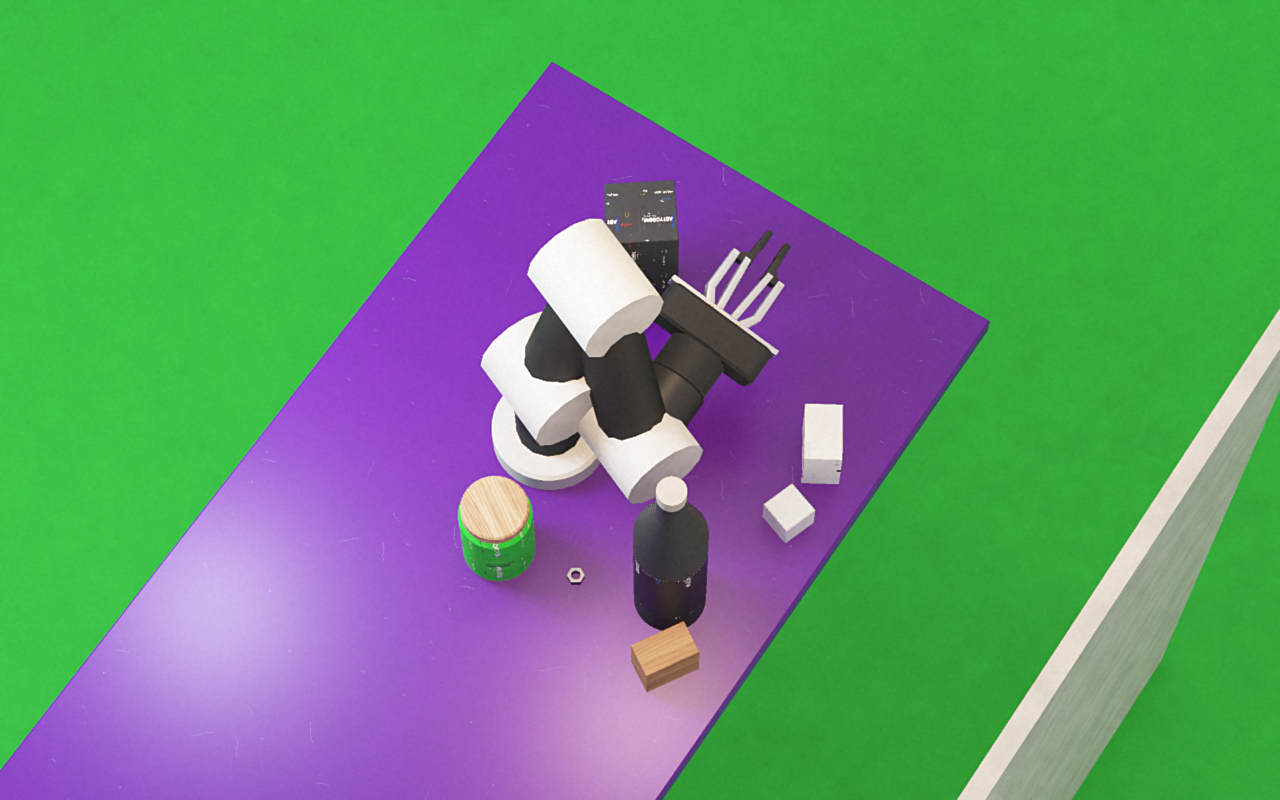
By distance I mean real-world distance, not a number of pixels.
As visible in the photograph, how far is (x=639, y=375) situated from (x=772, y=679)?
891mm

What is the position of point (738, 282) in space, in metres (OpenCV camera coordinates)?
(0.103, -0.123, 3.457)

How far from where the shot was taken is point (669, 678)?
3.427 metres

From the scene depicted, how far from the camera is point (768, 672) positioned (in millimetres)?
4127

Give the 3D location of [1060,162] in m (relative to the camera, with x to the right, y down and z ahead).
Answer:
(0.560, -0.316, 4.410)

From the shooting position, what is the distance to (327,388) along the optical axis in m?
3.572

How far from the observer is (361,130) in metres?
4.431

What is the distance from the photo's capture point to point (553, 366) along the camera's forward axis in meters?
3.332

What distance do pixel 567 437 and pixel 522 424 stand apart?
0.057m

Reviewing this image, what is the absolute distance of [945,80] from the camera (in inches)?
175.56

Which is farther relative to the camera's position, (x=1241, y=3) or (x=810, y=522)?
(x=1241, y=3)

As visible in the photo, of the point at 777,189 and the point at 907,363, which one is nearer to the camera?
the point at 907,363

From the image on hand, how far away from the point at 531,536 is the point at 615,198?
1.187 ft

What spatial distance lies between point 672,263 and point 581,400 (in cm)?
20.4

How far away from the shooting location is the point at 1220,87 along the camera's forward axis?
14.613 ft

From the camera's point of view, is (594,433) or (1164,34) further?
(1164,34)

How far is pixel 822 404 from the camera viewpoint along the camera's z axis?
3.487 meters

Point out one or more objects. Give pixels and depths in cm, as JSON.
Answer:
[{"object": "block", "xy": [665, 656], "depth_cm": 339.3}, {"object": "jar", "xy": [497, 528], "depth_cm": 337.7}]
